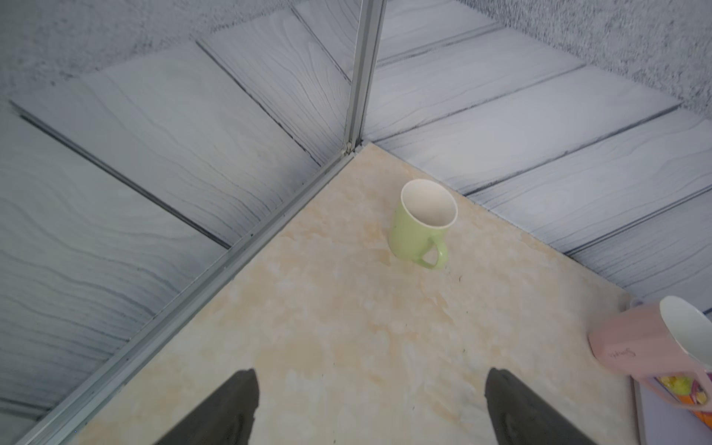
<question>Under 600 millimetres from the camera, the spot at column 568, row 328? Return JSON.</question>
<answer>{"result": true}</answer>
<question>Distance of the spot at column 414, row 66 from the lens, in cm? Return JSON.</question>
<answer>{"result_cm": 39.3}</answer>
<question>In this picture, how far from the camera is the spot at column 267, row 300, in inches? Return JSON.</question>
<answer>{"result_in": 12.7}</answer>
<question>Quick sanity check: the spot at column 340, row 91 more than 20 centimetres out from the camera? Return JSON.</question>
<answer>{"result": true}</answer>
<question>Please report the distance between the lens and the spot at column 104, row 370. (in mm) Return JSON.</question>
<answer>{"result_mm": 263}</answer>
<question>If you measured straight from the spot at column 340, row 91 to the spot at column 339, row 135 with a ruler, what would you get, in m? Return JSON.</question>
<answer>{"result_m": 0.078}</answer>
